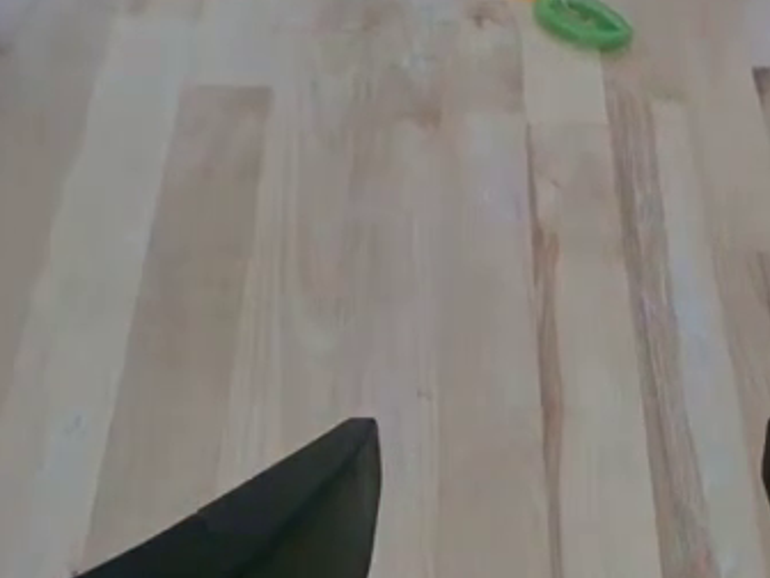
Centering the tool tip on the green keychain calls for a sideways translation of 38 millimeters right.
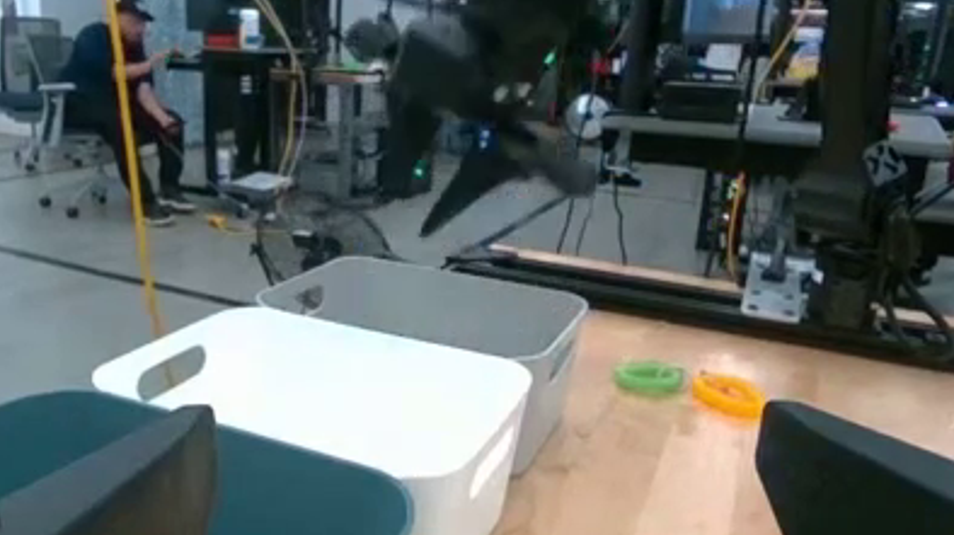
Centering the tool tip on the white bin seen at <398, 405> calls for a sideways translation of 17 millimeters left.
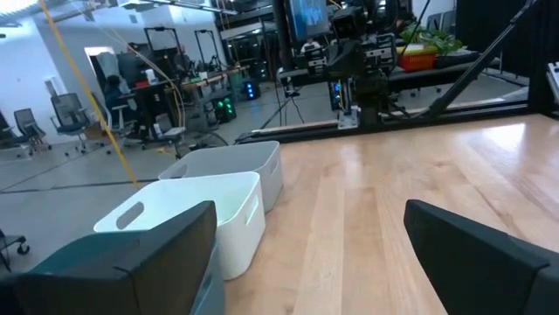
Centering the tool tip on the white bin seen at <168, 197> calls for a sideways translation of 195 millimeters left.
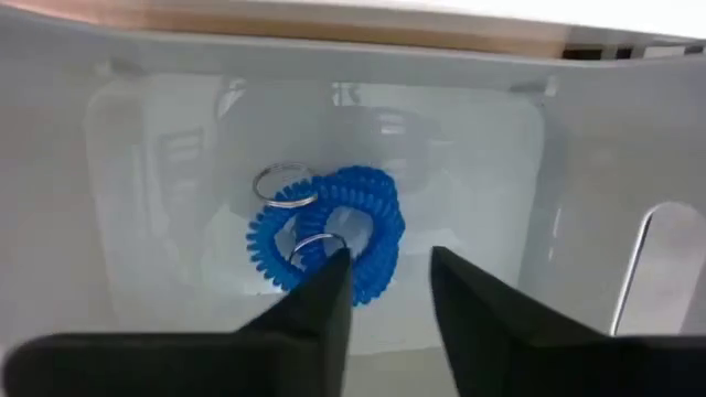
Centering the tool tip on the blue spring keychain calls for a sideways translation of 10 millimeters left.
